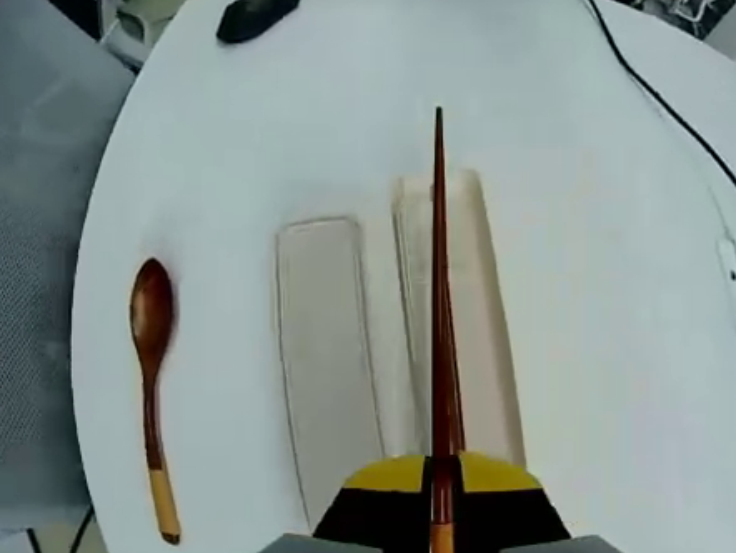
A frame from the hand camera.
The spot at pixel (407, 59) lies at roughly 26.8cm from the camera.
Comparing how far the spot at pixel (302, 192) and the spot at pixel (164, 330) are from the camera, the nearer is the spot at pixel (164, 330).
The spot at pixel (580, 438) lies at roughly 17.2cm from the camera.
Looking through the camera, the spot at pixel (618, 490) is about 15.8cm away.
